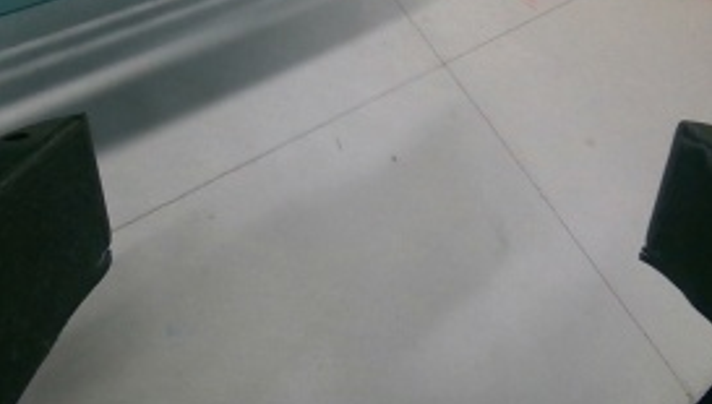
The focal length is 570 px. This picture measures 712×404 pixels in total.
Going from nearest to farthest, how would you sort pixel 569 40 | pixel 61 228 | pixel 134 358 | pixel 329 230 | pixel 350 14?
pixel 61 228 < pixel 134 358 < pixel 329 230 < pixel 350 14 < pixel 569 40

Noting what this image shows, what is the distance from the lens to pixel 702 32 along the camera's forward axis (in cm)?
19.9

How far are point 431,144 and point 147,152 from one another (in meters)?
0.071

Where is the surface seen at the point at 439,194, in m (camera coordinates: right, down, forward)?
(0.021, -0.002, 0.145)

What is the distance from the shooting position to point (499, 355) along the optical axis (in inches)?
5.28

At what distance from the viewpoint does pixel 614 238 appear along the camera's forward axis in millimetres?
156

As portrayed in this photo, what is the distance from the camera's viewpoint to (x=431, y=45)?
0.162 metres

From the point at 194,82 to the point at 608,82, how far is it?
0.409 feet

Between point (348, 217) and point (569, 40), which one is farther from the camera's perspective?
point (569, 40)

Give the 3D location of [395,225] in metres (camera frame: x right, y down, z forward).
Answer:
(0.009, 0.006, 0.139)

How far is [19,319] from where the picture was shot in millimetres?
67

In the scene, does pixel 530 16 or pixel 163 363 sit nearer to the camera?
pixel 163 363

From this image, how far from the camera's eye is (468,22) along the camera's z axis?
0.170 m

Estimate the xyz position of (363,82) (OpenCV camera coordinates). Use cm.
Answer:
(0.2, -3.2, 15.1)

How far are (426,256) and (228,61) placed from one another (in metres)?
0.070

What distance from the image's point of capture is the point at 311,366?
0.398ft

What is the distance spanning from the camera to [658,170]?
169 millimetres

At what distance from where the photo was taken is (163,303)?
0.117m

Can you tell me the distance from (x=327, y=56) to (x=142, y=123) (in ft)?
0.169

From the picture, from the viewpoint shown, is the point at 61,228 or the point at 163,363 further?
the point at 163,363

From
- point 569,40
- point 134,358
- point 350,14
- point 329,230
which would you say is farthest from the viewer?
point 569,40

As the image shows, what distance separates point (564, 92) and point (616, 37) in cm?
3.4
